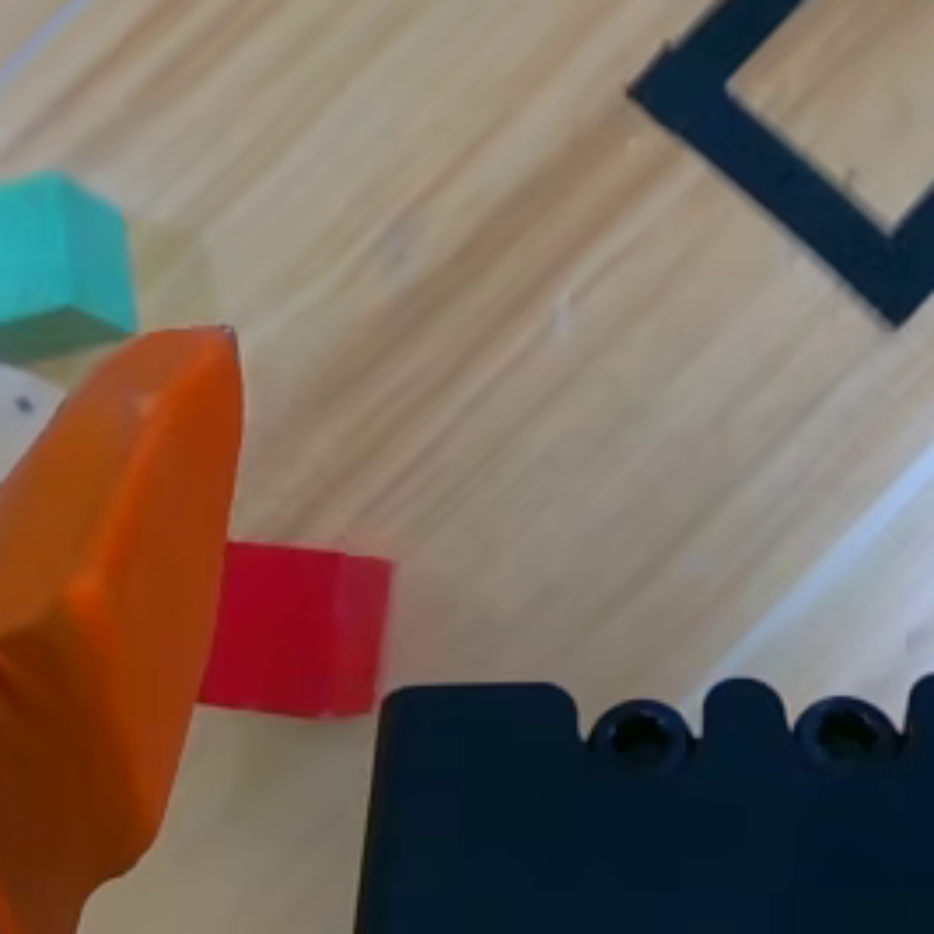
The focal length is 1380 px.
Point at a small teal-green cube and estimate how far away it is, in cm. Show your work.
Pixel: (29, 250)
Edge pixels: (17, 179), (42, 360)
Span in the image = √((42 - 17)² + (360 - 179)²) = 183 px
Actual span ≈ 5.3 cm
Depth = focal length × actual span / span in the image = 1380 × 5.3 / 183 = 40.0 cm
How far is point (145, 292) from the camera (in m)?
0.409
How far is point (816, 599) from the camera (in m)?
0.354
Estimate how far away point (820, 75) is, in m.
0.389
